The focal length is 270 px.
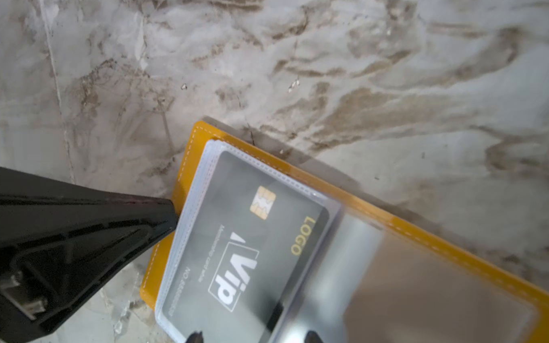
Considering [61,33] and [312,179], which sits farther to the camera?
[61,33]

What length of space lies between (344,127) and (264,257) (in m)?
0.059

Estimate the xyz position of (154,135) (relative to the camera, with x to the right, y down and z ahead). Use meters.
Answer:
(-0.071, -0.020, 0.156)

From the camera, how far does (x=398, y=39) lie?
4.27 inches

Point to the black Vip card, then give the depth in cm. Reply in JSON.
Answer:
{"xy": [249, 246], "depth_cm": 11.2}

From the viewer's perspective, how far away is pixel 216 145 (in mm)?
125

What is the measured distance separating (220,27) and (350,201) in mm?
103

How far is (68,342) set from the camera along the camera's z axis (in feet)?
0.597

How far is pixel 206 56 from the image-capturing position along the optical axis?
14.4 centimetres

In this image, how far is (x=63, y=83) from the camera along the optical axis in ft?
0.643

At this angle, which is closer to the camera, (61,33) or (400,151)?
(400,151)

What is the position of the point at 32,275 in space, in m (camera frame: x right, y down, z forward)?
(-0.103, 0.042, 0.105)

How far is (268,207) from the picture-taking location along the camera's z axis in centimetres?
10.9

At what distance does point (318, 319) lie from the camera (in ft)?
0.347

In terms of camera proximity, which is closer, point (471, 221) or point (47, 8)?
point (471, 221)

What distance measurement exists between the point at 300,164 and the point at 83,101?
0.545 ft

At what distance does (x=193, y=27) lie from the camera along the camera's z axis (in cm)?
14.8

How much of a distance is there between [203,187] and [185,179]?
0.024 m
